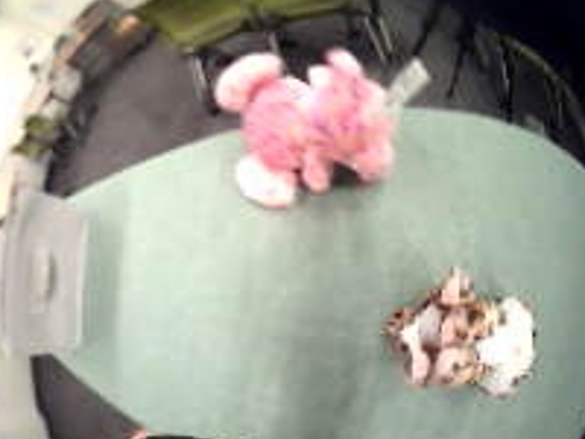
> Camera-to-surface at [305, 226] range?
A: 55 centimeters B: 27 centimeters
B
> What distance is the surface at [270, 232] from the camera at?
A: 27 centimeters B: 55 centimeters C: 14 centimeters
A
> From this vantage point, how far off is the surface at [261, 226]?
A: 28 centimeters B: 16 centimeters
A
